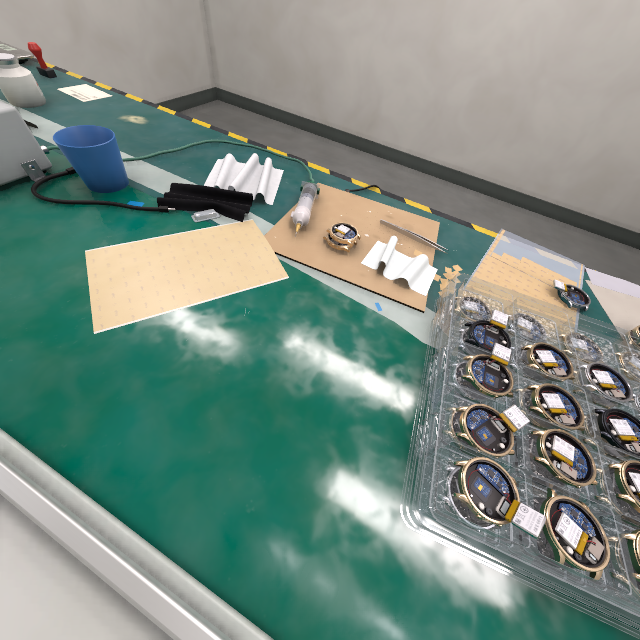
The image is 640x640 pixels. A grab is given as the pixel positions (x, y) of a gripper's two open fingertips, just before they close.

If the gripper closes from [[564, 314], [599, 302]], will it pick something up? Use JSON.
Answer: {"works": false, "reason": "slips"}

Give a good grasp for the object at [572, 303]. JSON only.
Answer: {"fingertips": [[542, 284], [592, 308]]}

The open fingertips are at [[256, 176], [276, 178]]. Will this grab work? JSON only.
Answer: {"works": true}

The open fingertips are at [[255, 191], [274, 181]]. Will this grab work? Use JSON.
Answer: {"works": false, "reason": "slips"}

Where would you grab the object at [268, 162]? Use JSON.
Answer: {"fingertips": [[255, 181], [275, 183]]}

